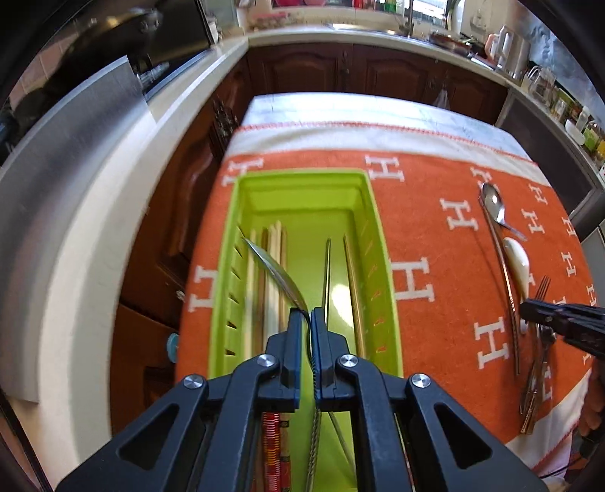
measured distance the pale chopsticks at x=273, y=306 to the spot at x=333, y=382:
113 millimeters.
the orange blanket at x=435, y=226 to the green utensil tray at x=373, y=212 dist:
98 millimeters.
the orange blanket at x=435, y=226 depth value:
218 millimeters.
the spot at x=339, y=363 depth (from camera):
78 millimeters.
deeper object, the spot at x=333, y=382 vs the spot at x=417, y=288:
The spot at x=417, y=288.
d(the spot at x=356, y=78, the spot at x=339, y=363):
895 millimeters.
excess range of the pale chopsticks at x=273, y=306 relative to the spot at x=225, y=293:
26 millimeters.
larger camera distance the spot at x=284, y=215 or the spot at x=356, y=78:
The spot at x=356, y=78.
